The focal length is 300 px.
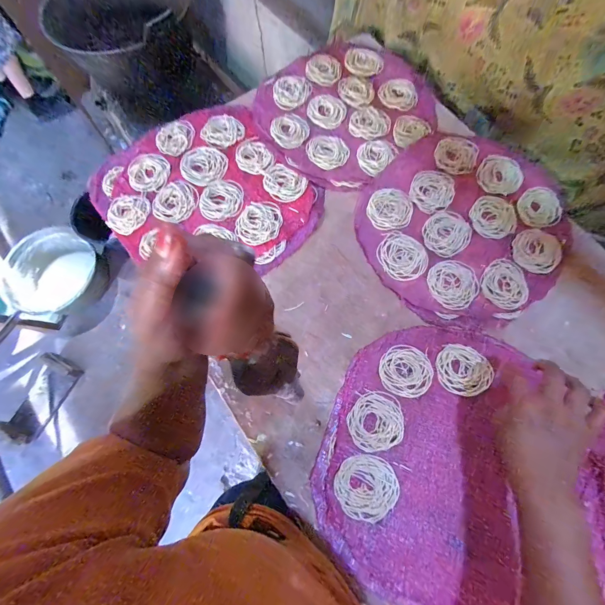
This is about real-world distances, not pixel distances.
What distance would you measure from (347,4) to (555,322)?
777mm

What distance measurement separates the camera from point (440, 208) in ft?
1.697

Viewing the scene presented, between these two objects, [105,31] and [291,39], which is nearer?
[291,39]

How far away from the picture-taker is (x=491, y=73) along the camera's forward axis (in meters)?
0.556

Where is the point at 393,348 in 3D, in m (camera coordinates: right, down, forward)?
(0.137, 0.070, 0.457)

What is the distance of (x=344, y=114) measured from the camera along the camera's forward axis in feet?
1.899

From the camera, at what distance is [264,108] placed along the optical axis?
1.908ft

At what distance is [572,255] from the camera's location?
49.6 centimetres

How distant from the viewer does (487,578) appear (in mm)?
369

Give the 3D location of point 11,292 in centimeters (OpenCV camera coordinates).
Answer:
(-144.1, -4.8, 150.3)

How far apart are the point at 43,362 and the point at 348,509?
1.672 m

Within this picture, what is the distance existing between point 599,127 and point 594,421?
0.469 meters

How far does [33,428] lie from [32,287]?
687mm

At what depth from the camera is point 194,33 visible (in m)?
1.310

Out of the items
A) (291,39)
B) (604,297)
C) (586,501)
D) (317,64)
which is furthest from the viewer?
(291,39)

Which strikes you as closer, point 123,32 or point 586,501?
point 586,501

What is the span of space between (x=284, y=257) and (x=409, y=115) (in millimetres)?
372

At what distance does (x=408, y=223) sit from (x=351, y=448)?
1.207 feet

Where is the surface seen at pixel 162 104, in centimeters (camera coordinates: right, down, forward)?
(-62.0, -87.9, 134.7)

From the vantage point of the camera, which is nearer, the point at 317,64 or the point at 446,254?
the point at 446,254

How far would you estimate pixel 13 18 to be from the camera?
145.3 centimetres

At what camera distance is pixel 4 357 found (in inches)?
56.73

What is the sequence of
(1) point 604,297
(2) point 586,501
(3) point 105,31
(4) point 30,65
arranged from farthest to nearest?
(4) point 30,65 → (3) point 105,31 → (1) point 604,297 → (2) point 586,501
